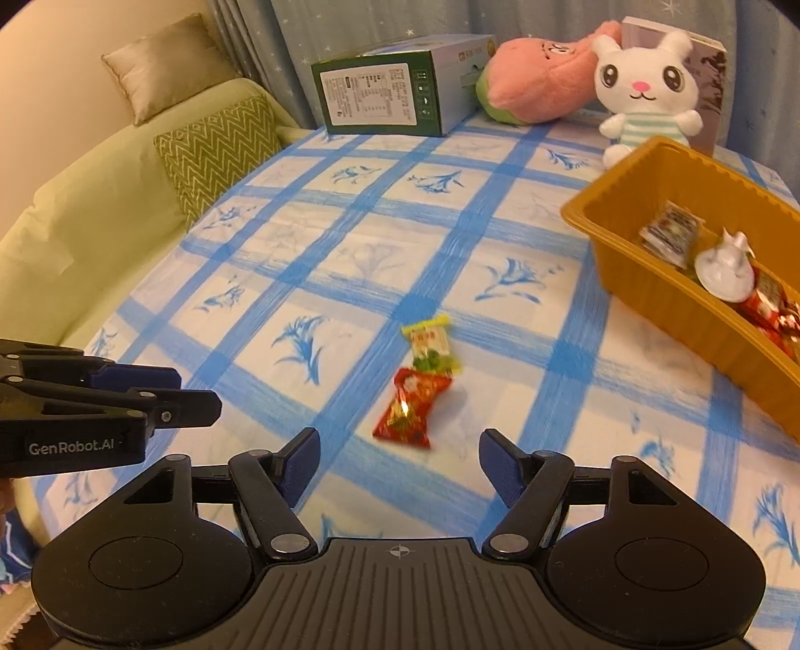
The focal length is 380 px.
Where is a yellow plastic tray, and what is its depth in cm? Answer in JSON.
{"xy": [662, 170], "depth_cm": 26.0}
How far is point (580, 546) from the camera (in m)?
0.053
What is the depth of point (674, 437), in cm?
17.3
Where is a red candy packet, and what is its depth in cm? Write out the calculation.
Position in the image: (404, 423)
Edge pixels: (400, 442), (423, 373)
Size in pixels = √((423 − 400)² + (442 − 373)²) = 73 px
Physical size ≈ 4.2 cm
Depth = focal length × physical size ÷ size in pixels = 380 × 4.2 ÷ 73 = 21.9 cm
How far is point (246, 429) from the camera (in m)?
0.232
